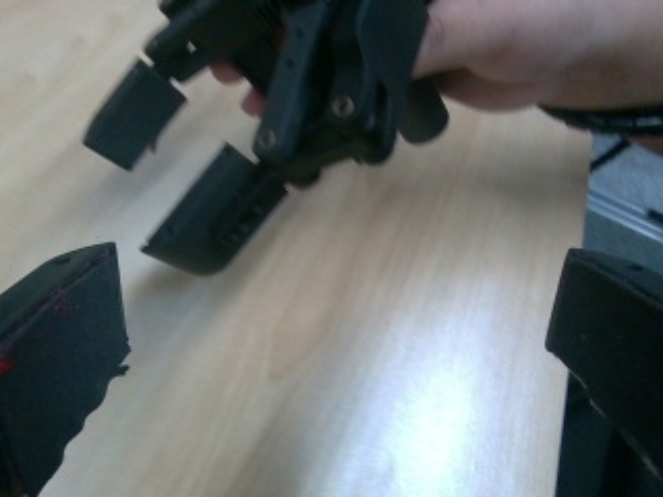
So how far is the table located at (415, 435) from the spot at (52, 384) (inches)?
6.4 in.

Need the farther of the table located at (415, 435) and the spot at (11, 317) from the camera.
The table located at (415, 435).

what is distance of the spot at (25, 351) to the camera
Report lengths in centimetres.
5.8 cm.

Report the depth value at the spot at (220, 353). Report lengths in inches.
7.7 in.

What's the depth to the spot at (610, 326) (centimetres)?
8.0 cm.

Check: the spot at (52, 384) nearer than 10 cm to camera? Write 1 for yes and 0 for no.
1

